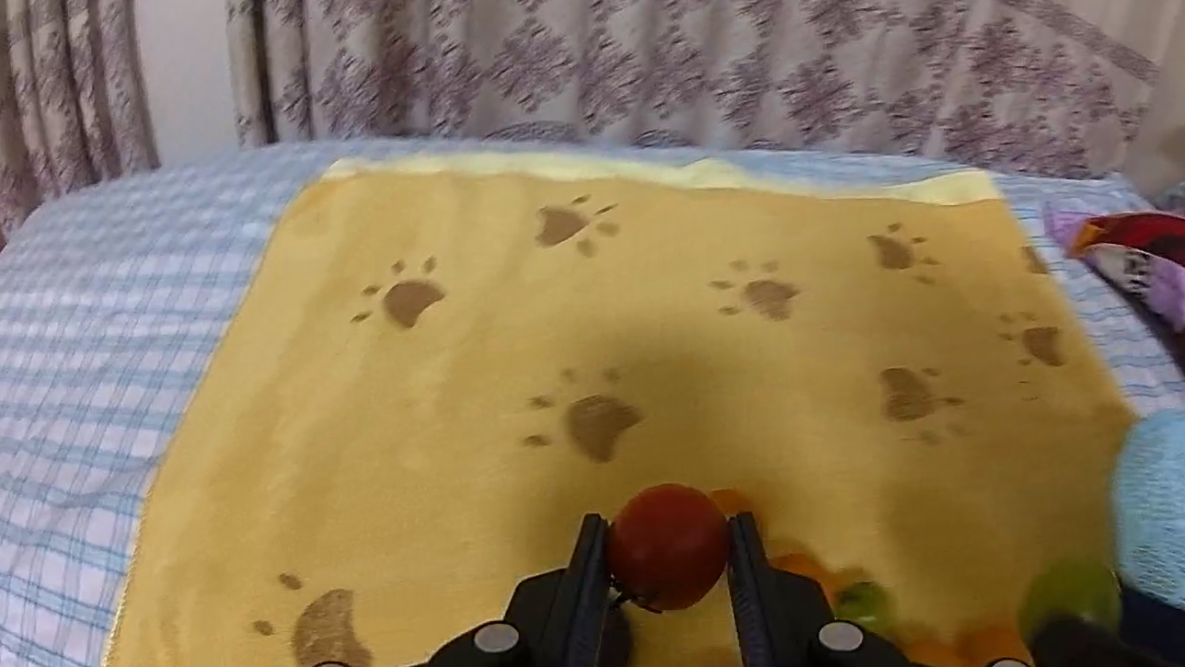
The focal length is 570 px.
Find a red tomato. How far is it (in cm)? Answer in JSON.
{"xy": [666, 540], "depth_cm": 10.8}
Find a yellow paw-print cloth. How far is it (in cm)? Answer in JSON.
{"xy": [462, 357], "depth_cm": 31.0}
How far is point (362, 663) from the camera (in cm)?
18.7
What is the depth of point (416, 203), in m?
0.39
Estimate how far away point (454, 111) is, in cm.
64.1
